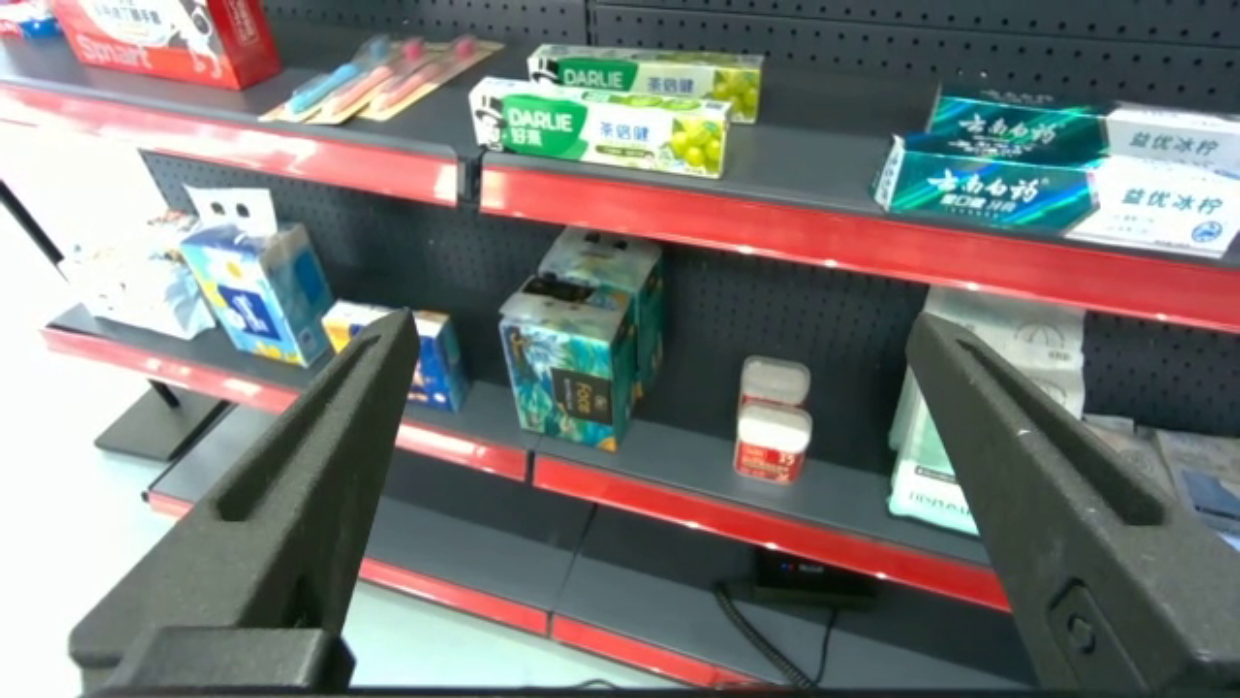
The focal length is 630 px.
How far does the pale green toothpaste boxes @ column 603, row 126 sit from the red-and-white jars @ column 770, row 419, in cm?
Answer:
39.0 cm
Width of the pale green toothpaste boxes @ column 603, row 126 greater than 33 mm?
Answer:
Yep
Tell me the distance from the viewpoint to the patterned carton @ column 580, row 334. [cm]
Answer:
67.2 cm
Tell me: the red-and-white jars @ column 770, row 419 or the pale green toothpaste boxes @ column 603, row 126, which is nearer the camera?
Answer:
The pale green toothpaste boxes
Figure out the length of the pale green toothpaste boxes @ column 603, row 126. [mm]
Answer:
216 mm
